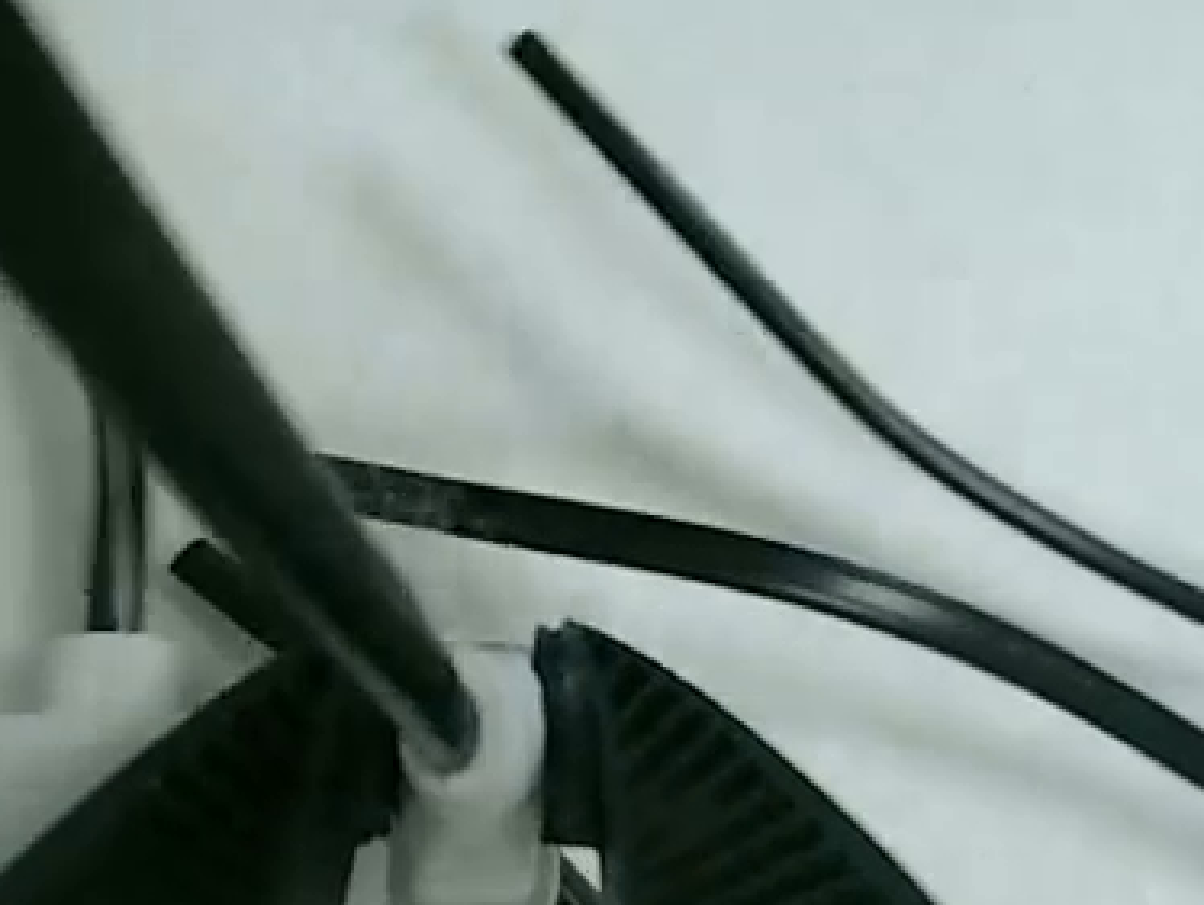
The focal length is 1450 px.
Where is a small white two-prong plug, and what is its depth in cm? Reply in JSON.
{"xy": [468, 797], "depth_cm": 11.8}
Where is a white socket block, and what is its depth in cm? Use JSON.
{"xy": [59, 687], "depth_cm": 13.5}
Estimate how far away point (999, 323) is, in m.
0.159
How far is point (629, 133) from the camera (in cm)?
15.8
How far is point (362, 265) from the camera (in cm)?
15.1
